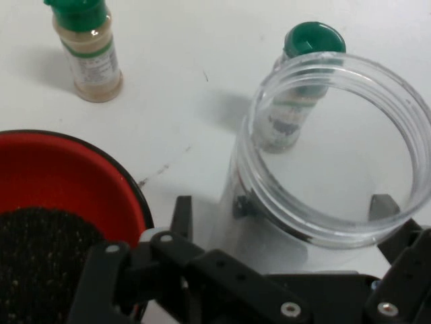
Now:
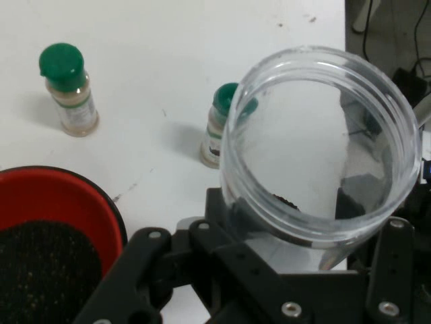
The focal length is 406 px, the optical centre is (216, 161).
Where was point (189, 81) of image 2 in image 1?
[239, 39]
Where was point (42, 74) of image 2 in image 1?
[46, 2]
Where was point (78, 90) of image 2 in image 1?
[95, 31]
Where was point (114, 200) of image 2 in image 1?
[139, 184]
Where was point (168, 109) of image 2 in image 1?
[212, 73]
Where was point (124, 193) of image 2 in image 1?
[153, 177]
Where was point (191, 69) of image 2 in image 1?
[242, 25]
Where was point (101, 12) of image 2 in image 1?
out of view
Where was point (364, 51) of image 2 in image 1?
hidden
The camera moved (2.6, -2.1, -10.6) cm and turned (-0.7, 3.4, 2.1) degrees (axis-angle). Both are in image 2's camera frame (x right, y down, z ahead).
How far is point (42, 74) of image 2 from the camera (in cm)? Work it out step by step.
In image 1: (46, 2)
Lens distortion: small
With the camera's turn undone = (46, 2) rotated by (0.7, -3.4, -2.1) degrees = (10, -1)
Parallax in y = -1 - 74 = -75 px
Pixels from centre = -1 - 161 = -162 px
Depth = (focal length × move down - pixels from centre × move ahead) / parallax = (406 × (-2.1) - (-162) × (-10.6)) / (-75) = (-852.6 - 1717.2) / (-75) = -2569.8 / (-75) = 34.3 cm
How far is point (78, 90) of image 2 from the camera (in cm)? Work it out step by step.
In image 1: (95, 31)
Lens distortion: small
With the camera's turn undone = (95, 31) rotated by (0.7, -3.4, -2.1) degrees = (63, 28)
Parallax in y = 28 - 90 = -62 px
Pixels from centre = 28 - 161 = -133 px
Depth = (focal length × move down - pixels from centre × move ahead) / parallax = (406 × (-2.1) - (-133) × (-10.6)) / (-62) = (-852.6 - 1409.8) / (-62) = -2262.4 / (-62) = 36.5 cm
